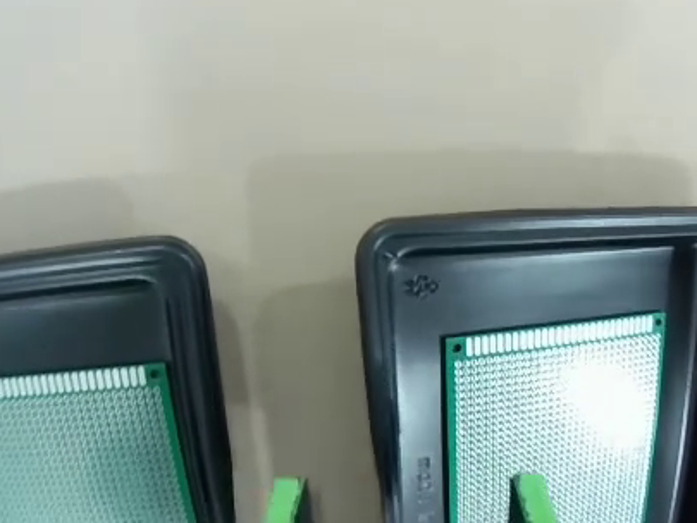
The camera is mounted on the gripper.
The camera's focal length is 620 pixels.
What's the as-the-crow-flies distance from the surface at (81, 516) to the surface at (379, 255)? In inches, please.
Looks like 4.9 in.
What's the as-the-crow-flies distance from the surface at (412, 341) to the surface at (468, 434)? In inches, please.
Looks like 1.5 in.
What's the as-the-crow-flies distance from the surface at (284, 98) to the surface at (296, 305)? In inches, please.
Looks like 2.3 in.
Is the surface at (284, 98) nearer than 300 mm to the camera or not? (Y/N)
Y
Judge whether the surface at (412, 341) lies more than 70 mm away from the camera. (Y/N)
Y
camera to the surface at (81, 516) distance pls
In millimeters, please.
About 172 mm.
